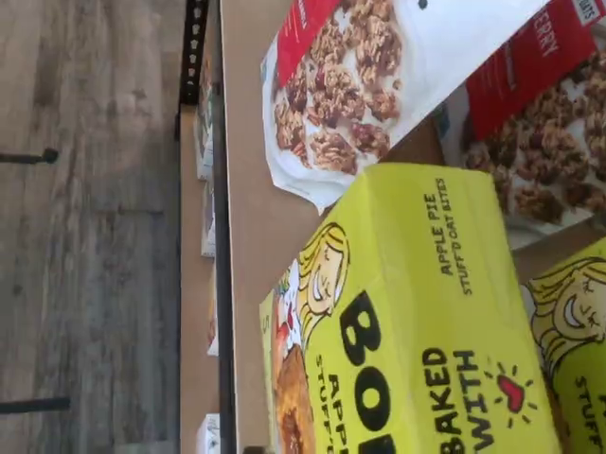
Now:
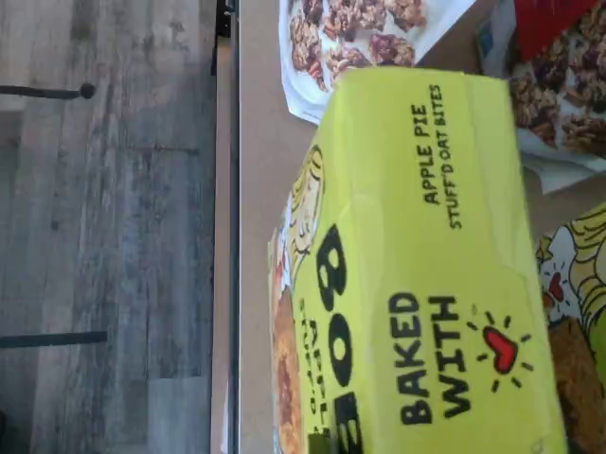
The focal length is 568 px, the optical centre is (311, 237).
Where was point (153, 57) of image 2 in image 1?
[116, 123]
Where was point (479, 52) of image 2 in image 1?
[437, 132]
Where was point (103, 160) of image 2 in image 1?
[66, 223]
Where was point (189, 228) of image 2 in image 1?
[154, 289]
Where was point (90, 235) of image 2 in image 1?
[52, 300]
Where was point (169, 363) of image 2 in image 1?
[135, 428]
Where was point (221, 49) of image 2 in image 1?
[184, 116]
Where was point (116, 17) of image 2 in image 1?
[80, 85]
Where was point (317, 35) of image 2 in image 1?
[301, 121]
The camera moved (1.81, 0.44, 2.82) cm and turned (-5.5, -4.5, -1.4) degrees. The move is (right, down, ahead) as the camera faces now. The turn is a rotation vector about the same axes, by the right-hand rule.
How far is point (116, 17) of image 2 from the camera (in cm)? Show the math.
In image 1: (80, 85)
Lens distortion: small
Corrected for the turn = (80, 85) rotated by (5.5, 4.5, 1.4) degrees = (129, 25)
Parallax in x = 129 - 116 = 13 px
Pixels from centre = 129 - 311 = -182 px
Depth = (focal length * move right - pixels from centre * move ahead) / parallax = (568 * 1.81 - (-182) * 2.82) / 13 = (1028.08 - (-513.24)) / 13 = 1541.32 / 13 = 118.6 cm
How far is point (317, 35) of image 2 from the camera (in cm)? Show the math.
In image 1: (301, 121)
Lens distortion: small
Corrected for the turn = (301, 121) rotated by (5.5, 4.5, 1.4) degrees = (350, 63)
Parallax in x = 350 - 317 = 33 px
Pixels from centre = 350 - 311 = 39 px
Depth = (focal length * move right - pixels from centre * move ahead) / parallax = (568 * 1.81 - 39 * 2.82) / 33 = (1028.08 - 109.98) / 33 = 918.1 / 33 = 27.8 cm
